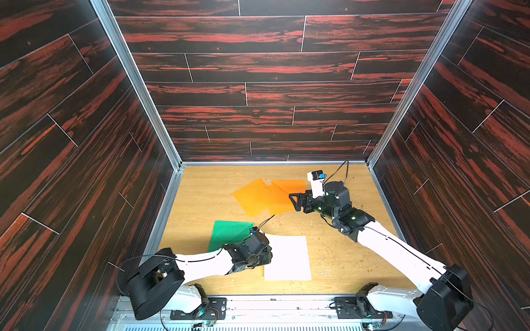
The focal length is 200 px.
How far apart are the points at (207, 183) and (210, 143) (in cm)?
22.7
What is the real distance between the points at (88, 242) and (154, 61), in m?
0.715
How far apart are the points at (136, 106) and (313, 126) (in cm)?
83.6
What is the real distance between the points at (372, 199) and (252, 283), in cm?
73.9
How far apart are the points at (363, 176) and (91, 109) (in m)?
1.265
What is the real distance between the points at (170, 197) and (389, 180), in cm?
120.4
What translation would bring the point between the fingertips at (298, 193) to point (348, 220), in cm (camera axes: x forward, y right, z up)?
-22.2, 10.4, -6.5
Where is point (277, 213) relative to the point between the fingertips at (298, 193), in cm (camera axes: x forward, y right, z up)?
22.2, -6.6, -11.3
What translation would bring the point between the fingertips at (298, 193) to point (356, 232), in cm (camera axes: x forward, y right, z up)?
-24.7, 11.5, -9.3
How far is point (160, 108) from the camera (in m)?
0.979
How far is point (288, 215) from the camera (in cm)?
100.7
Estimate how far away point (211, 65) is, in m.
0.822
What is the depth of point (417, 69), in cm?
84.4
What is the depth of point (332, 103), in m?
0.942
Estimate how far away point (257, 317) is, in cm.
73.5
